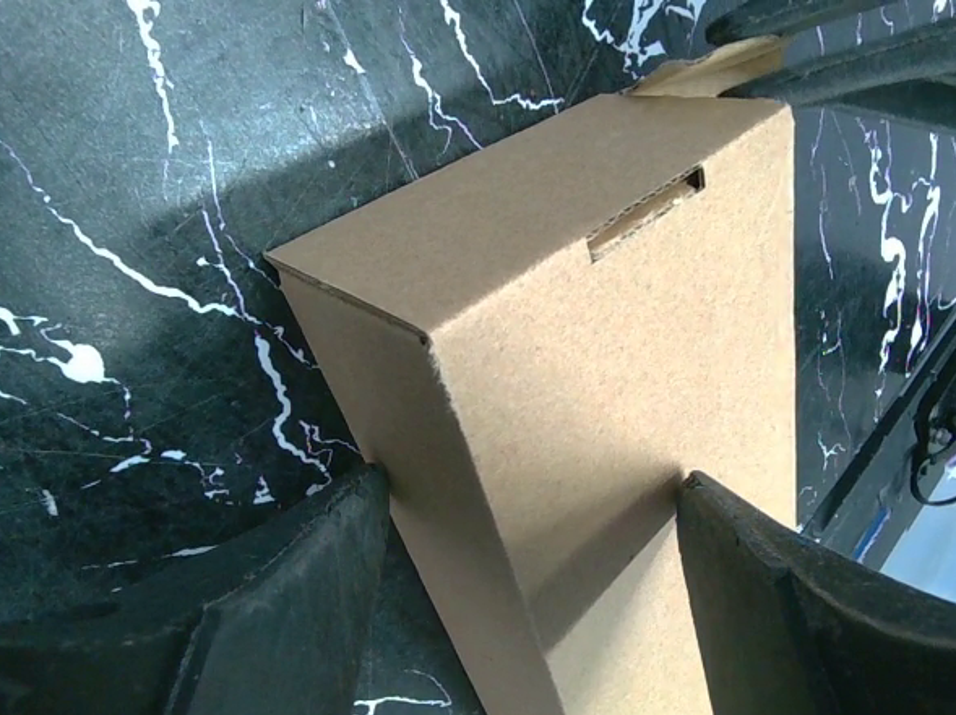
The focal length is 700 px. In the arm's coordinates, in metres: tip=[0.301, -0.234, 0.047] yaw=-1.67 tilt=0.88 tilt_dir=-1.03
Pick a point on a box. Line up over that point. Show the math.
Box: at (541, 303)
Spot straight below the gripper: (529, 479)
Offset right in the picture ~ -0.018 m
Offset up in the picture ~ 0.046 m
Picture right, in the arm's axes = (cos(yaw), sin(yaw)) = (cos(-1.67), sin(-1.67)) = (-0.099, -0.995)
Picture up, in the arm's axes = (-sin(yaw), cos(yaw)) = (0.995, -0.099)
Move = offset right * picture right + offset up * picture up = -0.018 * (-0.099, -0.995) + 0.046 * (0.995, -0.099) = (0.048, 0.013) m
Goal = tip + move = (0.301, -0.234) + (0.048, 0.013) = (0.349, -0.221) m
Distance to move = sqrt(0.048**2 + 0.013**2) = 0.050 m
Lined up before moving (within 0.02 m)? 0.050 >= 0.02, so no
